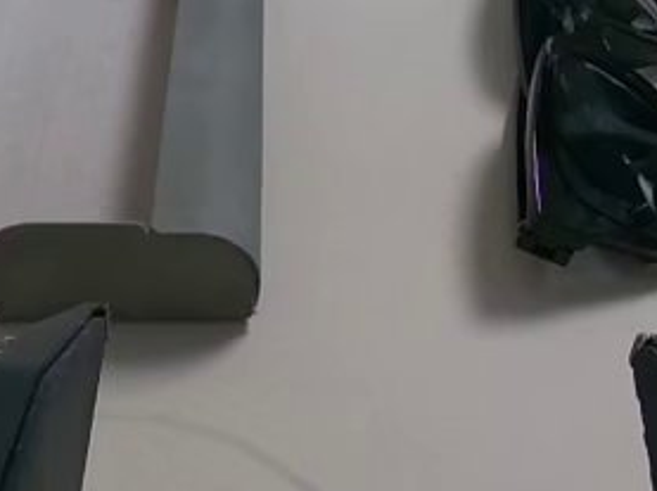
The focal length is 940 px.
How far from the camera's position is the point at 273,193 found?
9.41 inches

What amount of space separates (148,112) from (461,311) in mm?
103

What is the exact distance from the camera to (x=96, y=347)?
0.397 feet

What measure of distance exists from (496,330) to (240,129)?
0.245ft

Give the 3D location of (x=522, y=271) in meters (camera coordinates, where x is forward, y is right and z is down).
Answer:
(0.224, 0.046, 0.006)

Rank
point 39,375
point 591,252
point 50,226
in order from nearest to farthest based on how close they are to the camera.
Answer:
point 39,375
point 50,226
point 591,252

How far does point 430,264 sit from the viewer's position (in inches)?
8.83

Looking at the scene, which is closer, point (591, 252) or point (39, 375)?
point (39, 375)

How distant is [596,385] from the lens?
0.662 feet

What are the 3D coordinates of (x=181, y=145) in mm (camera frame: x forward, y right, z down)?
(205, -32, -22)

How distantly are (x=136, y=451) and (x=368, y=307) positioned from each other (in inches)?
2.45

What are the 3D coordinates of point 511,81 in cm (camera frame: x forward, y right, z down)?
(27.7, 5.3, -4.7)

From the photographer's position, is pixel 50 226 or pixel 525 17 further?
pixel 525 17

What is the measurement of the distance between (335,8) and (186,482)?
0.570 ft

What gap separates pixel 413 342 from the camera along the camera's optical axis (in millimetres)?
207

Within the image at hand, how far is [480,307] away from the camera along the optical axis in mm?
215

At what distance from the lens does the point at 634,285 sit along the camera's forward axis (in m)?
0.22

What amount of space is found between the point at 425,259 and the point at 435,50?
0.09 m

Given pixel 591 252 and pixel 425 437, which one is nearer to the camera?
pixel 425 437

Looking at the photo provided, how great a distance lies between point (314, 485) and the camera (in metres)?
0.18

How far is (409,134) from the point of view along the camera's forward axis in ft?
0.85

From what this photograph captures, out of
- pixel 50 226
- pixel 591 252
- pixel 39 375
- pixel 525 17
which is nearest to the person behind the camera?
pixel 39 375

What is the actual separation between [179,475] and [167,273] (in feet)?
0.14
